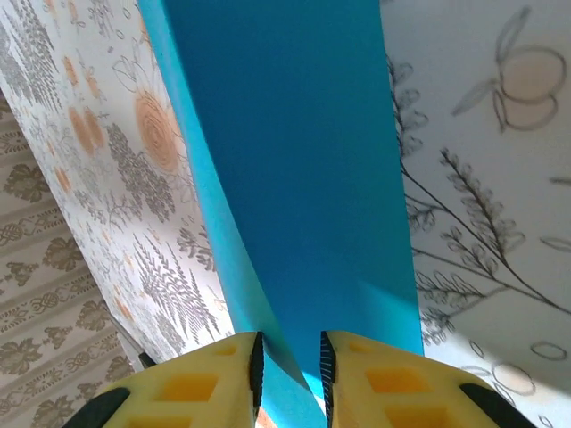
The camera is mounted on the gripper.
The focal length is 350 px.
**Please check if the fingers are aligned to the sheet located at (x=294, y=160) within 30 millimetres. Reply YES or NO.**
NO

